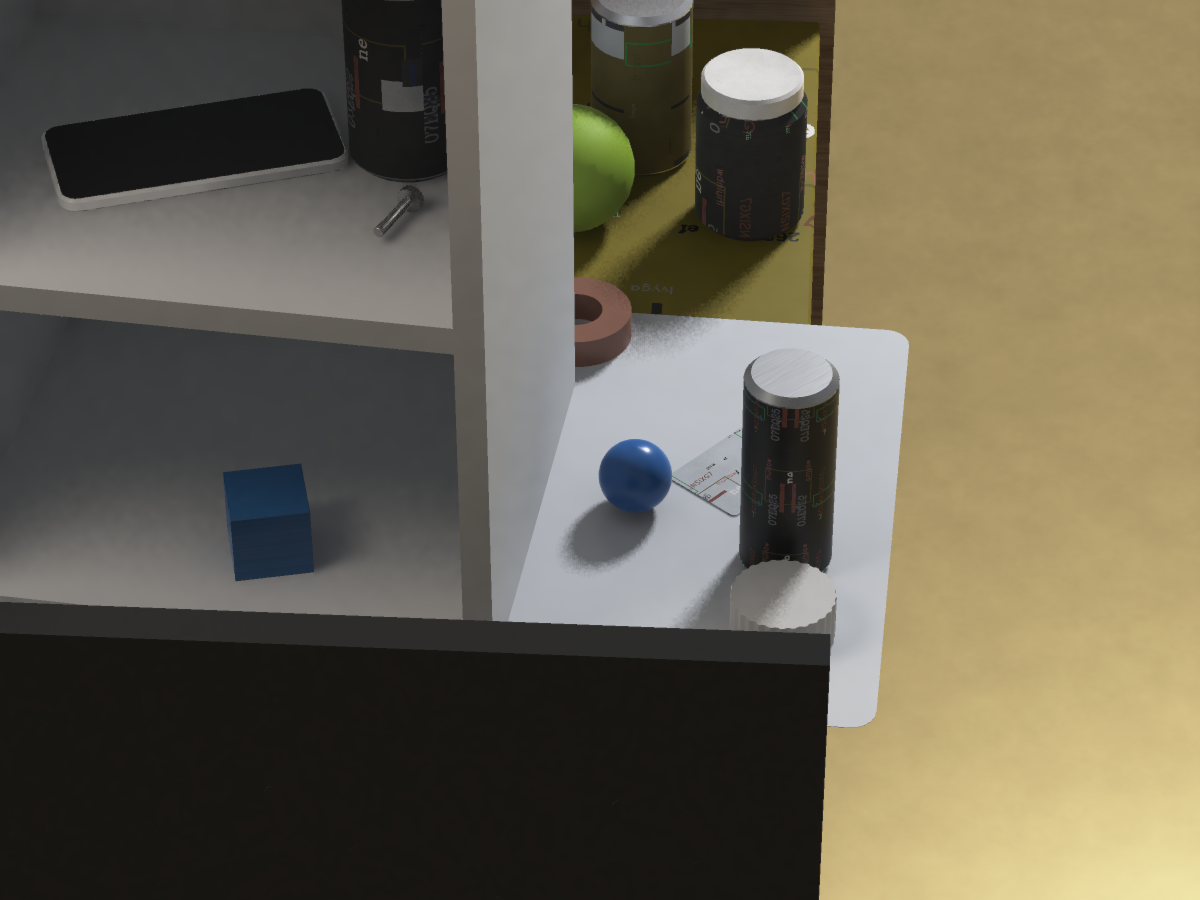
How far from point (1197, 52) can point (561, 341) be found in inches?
84.62

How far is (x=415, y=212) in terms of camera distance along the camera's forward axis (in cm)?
200.1

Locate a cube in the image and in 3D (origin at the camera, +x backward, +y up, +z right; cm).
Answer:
(268, 522), at (-207.4, -4.0, -18.4)

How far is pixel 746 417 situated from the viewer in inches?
81.12

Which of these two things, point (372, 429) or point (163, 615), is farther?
point (372, 429)

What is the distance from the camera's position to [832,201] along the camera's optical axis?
12.995 ft

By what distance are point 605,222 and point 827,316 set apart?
1415 mm

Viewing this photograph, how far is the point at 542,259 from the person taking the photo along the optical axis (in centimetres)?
208.7

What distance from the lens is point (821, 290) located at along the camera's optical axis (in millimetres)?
2734

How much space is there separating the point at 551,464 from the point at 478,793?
0.606 metres

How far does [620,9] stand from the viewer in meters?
2.375

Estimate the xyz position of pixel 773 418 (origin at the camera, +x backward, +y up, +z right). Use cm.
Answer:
(-204.2, 1.7, 9.5)

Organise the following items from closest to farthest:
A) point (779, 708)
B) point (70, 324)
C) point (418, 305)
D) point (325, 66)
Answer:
point (779, 708) → point (418, 305) → point (325, 66) → point (70, 324)

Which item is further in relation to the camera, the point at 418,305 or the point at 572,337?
the point at 572,337

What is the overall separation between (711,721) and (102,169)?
606mm

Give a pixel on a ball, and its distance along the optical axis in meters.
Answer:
(635,475), 2.141 meters

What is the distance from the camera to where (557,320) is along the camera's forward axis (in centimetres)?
216.8

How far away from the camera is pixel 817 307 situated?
2.744 m

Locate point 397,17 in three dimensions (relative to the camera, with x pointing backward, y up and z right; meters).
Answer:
(-1.954, 0.227, -0.106)
